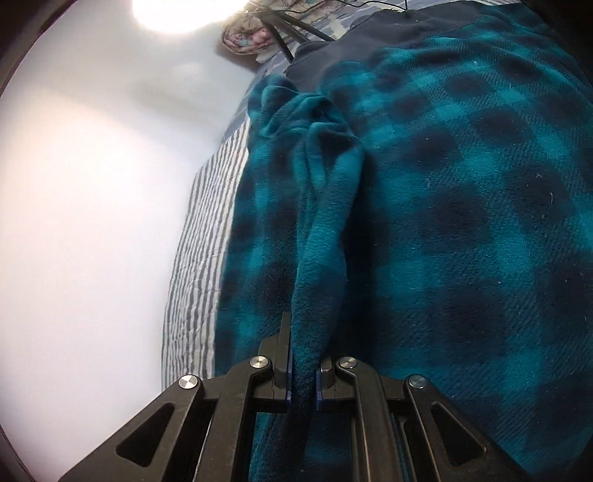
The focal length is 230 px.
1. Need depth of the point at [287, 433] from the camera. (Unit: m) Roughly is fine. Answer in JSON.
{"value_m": 0.08}
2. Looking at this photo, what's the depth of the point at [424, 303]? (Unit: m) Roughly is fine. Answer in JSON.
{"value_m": 0.09}
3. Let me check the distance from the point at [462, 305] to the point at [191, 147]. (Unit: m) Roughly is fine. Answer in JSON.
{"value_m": 0.67}
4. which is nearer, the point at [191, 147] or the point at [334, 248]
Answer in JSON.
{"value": "point at [334, 248]"}
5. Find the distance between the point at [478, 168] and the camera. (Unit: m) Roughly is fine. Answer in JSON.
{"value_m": 0.08}
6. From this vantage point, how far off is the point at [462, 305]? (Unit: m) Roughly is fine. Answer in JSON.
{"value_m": 0.08}
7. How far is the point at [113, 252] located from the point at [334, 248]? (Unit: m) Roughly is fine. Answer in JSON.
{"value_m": 0.50}
